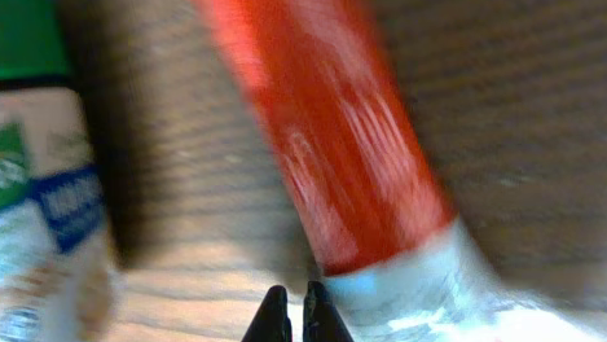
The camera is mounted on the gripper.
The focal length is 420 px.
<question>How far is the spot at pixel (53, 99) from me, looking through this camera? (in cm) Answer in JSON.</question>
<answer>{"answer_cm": 8.4}</answer>
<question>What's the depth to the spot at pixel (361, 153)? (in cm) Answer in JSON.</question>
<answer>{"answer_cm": 8.3}</answer>
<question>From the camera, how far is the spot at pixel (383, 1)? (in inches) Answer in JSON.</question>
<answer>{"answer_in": 3.2}</answer>
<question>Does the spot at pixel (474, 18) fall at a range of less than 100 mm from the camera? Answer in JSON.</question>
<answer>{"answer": true}</answer>
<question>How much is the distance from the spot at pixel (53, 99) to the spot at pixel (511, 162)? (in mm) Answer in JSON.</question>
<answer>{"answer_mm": 92}</answer>
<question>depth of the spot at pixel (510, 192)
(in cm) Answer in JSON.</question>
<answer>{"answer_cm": 8.2}</answer>
